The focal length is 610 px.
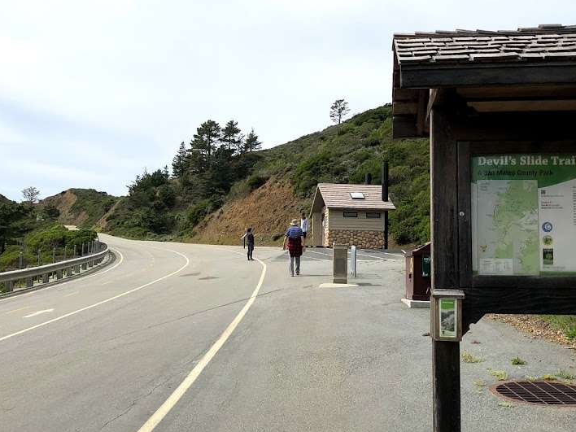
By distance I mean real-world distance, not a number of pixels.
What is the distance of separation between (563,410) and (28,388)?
5.81 m

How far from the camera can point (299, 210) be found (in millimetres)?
56555

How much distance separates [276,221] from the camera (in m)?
59.1

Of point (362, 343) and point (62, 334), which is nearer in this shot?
point (362, 343)

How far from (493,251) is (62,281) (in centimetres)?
2392

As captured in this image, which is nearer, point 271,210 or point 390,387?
point 390,387

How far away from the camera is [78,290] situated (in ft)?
67.6

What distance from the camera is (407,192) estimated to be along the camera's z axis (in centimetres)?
4635

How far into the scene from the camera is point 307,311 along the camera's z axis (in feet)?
40.8

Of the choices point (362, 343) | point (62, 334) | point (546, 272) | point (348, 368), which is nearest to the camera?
point (546, 272)

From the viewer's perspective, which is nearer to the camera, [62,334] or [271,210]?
[62,334]

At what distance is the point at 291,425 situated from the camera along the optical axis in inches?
218

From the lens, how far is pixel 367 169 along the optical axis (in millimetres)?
53765

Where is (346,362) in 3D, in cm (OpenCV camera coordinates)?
(76, 192, 793)

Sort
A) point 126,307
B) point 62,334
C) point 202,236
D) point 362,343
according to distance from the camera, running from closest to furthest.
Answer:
point 362,343
point 62,334
point 126,307
point 202,236

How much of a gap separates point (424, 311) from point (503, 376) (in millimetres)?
5014

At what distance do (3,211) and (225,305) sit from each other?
145 feet

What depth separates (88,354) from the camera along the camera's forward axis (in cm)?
899

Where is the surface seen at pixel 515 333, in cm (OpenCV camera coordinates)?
(362, 186, 958)

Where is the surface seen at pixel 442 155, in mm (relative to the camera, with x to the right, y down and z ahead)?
(1085, -421, 4229)

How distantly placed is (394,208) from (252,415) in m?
34.9

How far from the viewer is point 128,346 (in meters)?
9.45

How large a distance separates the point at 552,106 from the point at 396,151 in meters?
52.8
